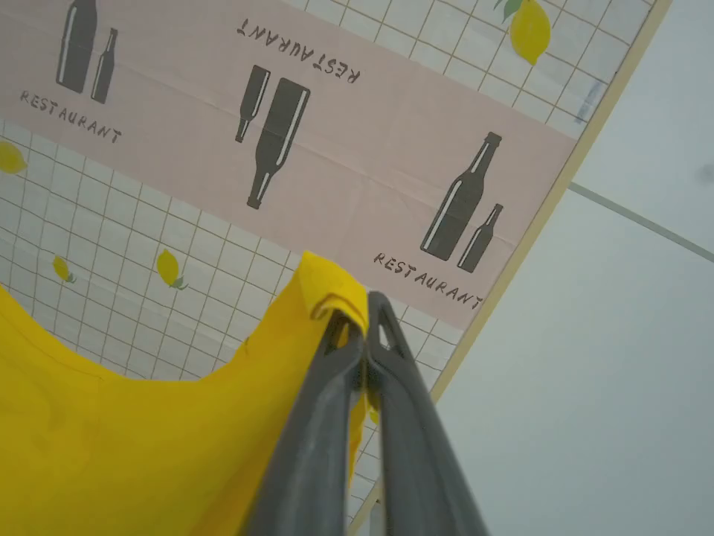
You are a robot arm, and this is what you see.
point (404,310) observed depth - 55.5 centimeters.
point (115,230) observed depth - 56.7 centimeters.
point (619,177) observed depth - 64.4 centimeters.
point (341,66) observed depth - 47.5 centimeters.
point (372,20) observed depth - 45.8 centimeters.
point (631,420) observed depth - 75.9 centimeters.
